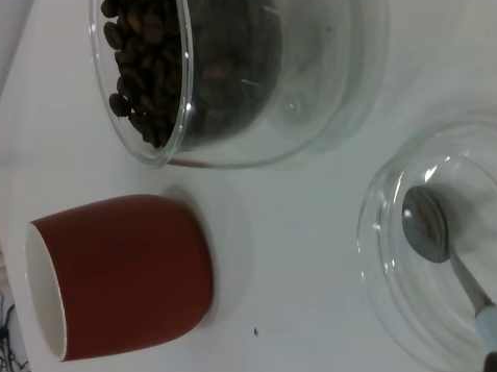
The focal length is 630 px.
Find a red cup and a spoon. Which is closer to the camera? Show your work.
Red cup: pixel (119, 275), depth ~ 34.4 cm
Spoon: pixel (431, 221), depth ~ 22.1 cm
Compare the depths: 22.1 < 34.4
Closer to the camera: spoon
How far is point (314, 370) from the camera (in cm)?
31.1
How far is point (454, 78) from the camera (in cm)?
21.3
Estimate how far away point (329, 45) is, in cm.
25.7
